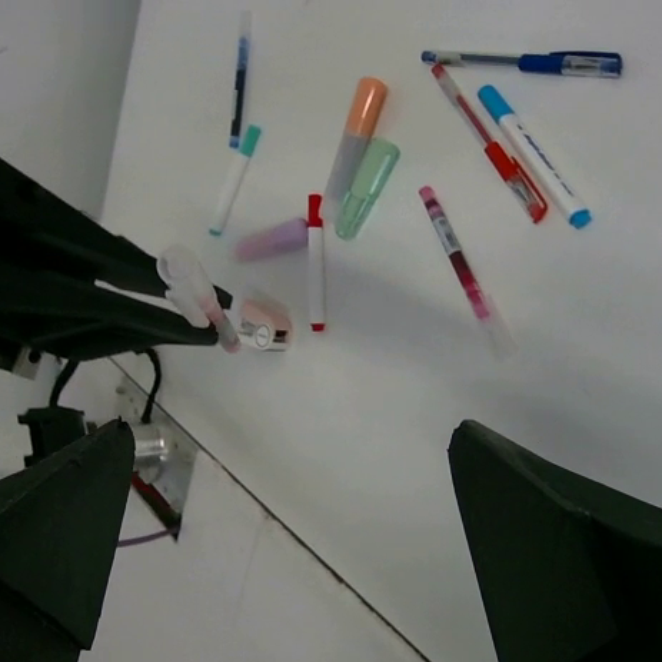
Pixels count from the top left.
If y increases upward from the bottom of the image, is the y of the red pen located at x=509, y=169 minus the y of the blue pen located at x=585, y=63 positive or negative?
negative
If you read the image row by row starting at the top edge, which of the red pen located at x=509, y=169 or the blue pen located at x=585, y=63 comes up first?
the blue pen
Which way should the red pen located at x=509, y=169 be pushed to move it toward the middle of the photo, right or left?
left
